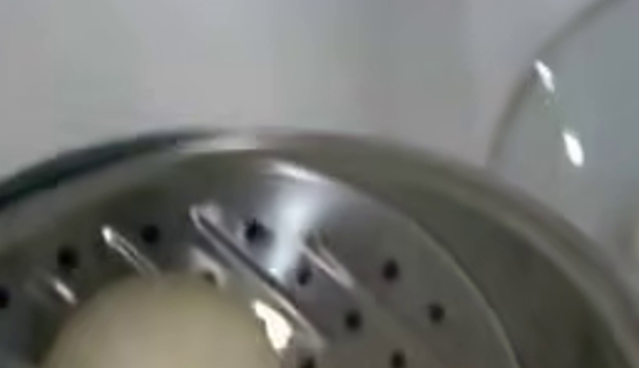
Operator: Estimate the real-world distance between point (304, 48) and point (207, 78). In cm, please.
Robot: Roughly 5.6cm
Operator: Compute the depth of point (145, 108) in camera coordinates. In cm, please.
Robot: Roughly 41.1cm
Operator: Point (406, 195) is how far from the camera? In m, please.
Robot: Roughly 0.270m
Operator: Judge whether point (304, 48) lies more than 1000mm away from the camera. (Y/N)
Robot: N
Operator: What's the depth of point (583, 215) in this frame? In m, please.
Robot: Roughly 0.528m
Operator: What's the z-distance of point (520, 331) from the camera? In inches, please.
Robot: Roughly 12.2in
